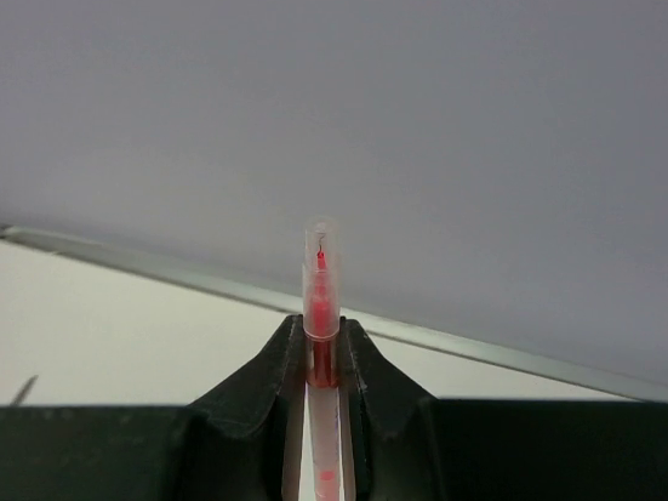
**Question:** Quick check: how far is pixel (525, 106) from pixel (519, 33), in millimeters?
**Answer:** 44 mm

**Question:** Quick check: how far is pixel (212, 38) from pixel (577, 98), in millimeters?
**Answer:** 224 mm

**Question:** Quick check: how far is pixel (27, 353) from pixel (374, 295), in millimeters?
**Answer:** 422 mm

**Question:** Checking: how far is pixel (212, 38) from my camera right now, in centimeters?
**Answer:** 31.0 cm

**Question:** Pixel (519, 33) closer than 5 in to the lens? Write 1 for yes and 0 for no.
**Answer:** 0

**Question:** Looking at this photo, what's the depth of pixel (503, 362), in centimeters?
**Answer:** 48.0 cm

